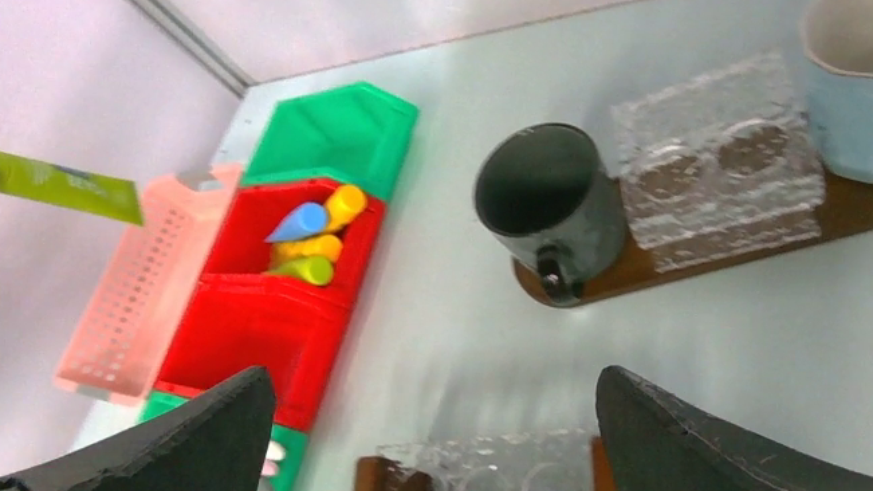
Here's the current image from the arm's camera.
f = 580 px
Judging by the image, how wide do you think the dark mug is? (in inches) 3.1 in
How long is the dark mug in actual size? (in inches) 4.6 in
How far off is the pink basket from whoever took this picture? (in inches) 29.9 in
What's the distance to the dark mug from the camera position? (in inches) 17.4 in
